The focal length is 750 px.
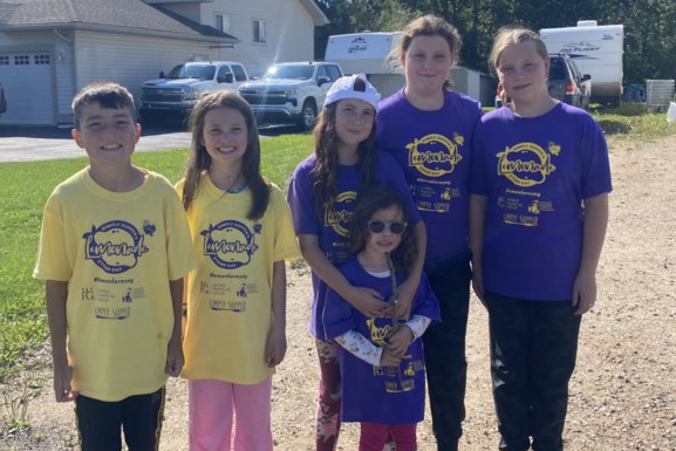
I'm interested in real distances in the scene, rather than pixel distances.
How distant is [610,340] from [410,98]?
272cm

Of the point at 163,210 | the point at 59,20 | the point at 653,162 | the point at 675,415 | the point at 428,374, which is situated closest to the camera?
the point at 163,210

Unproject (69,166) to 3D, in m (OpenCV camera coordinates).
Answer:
(-4.66, -1.02, 13.00)

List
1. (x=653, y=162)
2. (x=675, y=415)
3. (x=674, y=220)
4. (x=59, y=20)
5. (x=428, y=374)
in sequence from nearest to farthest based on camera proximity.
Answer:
(x=428, y=374), (x=675, y=415), (x=674, y=220), (x=653, y=162), (x=59, y=20)

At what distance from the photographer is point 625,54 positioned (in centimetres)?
4101

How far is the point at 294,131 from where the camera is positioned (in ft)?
66.7

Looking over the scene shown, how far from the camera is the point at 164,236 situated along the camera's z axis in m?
2.76

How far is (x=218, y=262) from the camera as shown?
291 cm

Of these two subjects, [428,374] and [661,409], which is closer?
[428,374]

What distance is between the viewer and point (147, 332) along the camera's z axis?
2757 mm

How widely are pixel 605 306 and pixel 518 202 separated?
2.99 m

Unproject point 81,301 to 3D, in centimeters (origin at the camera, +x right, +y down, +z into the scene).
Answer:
(-93, 27, 274)

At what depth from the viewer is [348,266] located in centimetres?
299

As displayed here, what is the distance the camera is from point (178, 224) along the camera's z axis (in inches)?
110

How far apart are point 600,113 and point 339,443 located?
20.9 metres

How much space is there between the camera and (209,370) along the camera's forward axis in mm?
2935

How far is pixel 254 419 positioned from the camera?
3.02 metres

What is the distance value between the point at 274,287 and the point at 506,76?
4.23 feet

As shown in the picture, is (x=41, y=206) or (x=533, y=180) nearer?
(x=533, y=180)

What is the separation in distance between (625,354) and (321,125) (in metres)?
2.83

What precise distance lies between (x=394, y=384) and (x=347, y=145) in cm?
96

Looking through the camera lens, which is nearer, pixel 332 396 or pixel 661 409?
pixel 332 396

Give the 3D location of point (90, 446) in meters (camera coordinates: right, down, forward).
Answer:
(-0.90, 0.81, 2.78)
